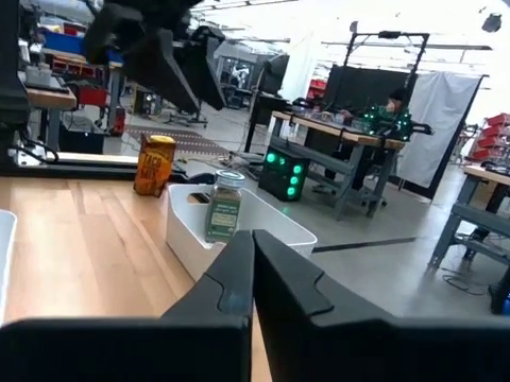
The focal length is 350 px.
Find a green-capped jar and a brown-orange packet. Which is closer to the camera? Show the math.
Green-capped jar: pixel (223, 208), depth ≈ 51.2 cm
Brown-orange packet: pixel (155, 167), depth ≈ 66.6 cm
Compare the depths: 51.2 < 66.6
Answer: green-capped jar
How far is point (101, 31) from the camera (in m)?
0.282
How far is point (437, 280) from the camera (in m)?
2.556
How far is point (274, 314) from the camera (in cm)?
7.8
